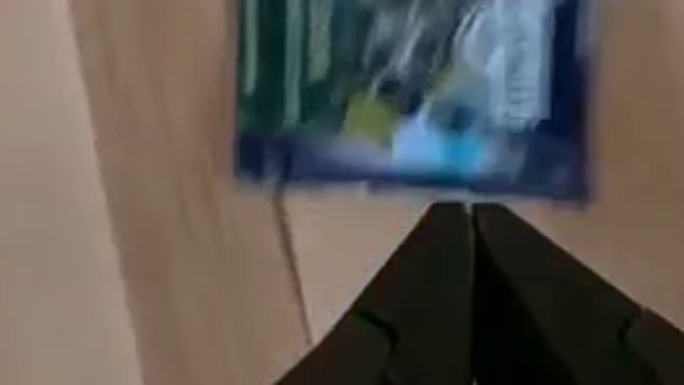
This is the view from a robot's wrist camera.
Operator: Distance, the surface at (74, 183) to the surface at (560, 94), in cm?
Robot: about 11.4 centimetres
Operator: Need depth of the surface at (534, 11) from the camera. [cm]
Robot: about 16.5 centimetres
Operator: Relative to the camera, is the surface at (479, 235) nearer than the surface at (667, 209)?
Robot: yes
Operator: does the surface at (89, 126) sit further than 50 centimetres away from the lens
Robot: no
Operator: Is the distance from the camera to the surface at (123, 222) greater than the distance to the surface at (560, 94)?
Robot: yes
